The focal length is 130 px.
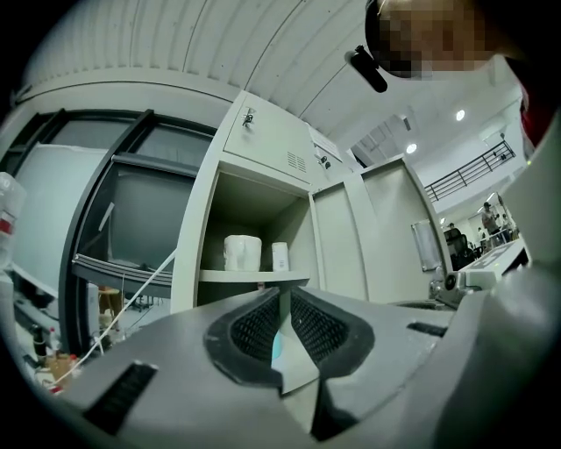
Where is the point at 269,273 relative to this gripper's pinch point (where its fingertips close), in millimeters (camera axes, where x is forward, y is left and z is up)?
(173, 35, -57)

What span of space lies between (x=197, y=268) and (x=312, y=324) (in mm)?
175

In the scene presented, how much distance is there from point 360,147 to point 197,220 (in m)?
5.283

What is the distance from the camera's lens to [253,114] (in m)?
0.377

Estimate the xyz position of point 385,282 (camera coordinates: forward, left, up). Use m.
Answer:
(0.198, -0.193, -0.110)

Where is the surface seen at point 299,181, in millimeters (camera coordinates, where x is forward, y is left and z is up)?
(362, -50, 118)

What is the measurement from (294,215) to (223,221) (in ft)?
1.130

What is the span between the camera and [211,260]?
0.531 metres

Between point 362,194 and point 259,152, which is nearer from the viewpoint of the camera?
point 362,194

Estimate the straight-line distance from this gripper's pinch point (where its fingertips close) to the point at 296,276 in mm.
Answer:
223

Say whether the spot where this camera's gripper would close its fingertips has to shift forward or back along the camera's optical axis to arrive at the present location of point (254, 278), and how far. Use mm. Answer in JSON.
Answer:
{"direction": "forward", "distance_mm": 153}

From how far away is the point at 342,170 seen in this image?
22.99 inches

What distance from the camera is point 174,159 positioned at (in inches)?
40.09

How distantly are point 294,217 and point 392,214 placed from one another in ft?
0.941

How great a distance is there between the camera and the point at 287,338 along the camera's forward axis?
1.138ft

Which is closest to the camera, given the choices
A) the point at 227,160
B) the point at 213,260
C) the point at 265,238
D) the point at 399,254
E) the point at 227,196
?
the point at 399,254

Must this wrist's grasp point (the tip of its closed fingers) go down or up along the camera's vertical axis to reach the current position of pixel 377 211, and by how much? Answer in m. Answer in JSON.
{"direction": "up", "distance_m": 0.079}

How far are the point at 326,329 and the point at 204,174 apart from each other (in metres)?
0.280

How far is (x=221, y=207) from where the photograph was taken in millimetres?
467

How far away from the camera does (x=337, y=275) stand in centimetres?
27.3

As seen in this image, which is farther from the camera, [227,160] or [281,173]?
[281,173]

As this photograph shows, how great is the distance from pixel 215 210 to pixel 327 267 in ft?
1.470

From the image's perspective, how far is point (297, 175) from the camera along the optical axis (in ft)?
1.208

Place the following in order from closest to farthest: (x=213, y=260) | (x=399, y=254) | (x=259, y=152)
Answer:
(x=399, y=254)
(x=259, y=152)
(x=213, y=260)

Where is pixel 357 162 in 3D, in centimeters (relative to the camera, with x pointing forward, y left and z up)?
(82.5, -54.0, 43.8)

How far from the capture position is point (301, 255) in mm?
385
